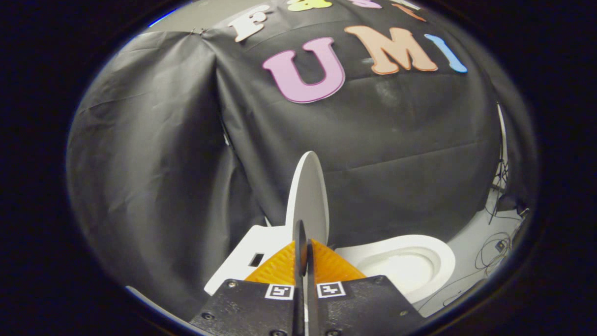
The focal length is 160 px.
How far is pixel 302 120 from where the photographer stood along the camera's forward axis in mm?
497

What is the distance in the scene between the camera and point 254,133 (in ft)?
1.788

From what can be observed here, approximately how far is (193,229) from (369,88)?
69.6 cm

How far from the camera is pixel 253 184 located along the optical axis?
570 mm

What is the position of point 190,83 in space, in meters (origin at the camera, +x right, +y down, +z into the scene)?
(-0.417, -0.368, 0.400)

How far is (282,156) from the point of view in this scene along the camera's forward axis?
546 mm

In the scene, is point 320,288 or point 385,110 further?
point 385,110

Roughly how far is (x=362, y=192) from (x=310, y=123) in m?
0.319

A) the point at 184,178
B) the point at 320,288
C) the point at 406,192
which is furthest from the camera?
the point at 406,192

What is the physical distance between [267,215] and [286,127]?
15.19 inches

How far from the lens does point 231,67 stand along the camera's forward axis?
503 millimetres

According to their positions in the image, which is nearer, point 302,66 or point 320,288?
point 320,288

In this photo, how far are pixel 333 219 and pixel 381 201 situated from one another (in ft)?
0.653

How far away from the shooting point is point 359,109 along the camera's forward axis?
436 mm

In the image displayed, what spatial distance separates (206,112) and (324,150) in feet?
1.486

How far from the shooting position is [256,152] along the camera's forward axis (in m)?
0.554

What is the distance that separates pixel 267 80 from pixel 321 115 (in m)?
0.262

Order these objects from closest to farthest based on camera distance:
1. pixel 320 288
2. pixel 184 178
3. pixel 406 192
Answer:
pixel 320 288 < pixel 184 178 < pixel 406 192

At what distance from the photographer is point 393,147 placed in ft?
1.439

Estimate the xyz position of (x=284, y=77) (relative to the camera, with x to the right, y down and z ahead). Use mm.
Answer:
(-52, -366, 470)

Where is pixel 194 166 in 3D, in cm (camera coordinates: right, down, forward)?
(-31.5, -0.7, 40.1)

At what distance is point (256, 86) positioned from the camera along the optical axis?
50.8 centimetres
